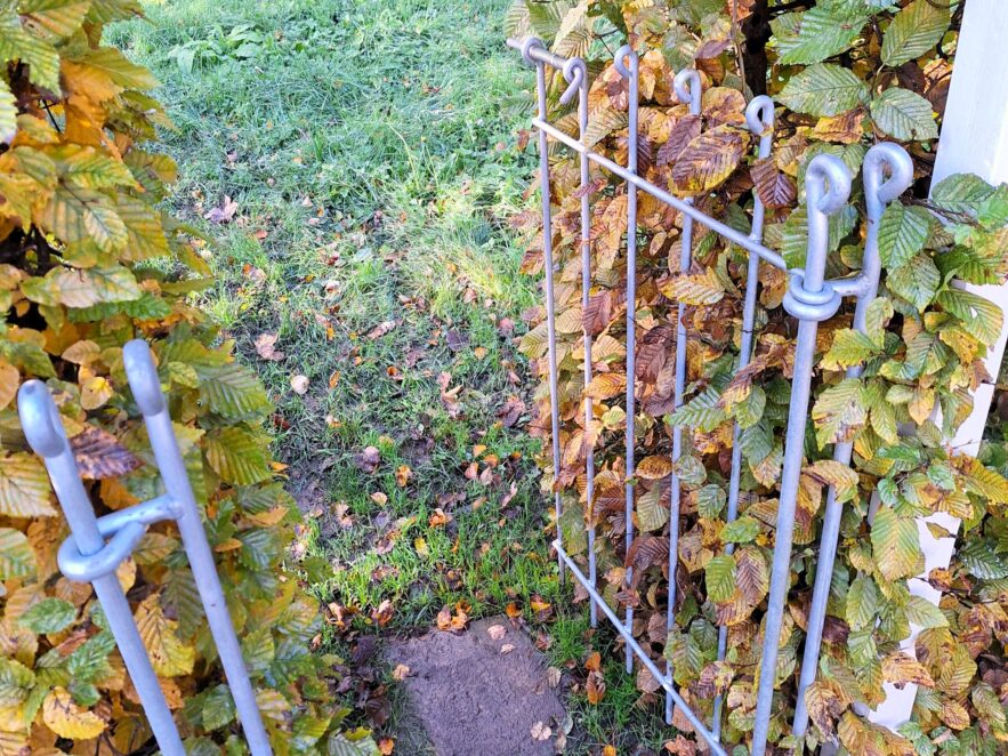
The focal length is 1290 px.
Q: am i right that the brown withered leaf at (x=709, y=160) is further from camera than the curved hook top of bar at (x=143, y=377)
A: yes
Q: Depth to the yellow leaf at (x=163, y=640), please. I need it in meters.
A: approximately 1.04 m
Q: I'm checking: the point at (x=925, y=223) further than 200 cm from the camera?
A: no
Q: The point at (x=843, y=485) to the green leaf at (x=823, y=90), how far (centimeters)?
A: approximately 35 cm
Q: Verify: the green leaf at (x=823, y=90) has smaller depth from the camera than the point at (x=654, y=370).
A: yes
